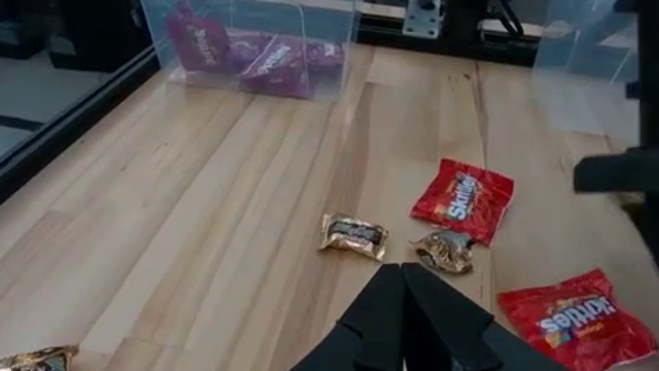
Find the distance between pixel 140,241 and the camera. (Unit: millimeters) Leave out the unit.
340

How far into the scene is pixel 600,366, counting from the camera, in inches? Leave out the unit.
10.3

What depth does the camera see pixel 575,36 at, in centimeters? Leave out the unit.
43.1

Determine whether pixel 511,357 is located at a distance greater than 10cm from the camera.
No

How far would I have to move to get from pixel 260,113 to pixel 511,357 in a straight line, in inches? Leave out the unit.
17.9

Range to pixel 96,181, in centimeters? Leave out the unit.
39.3

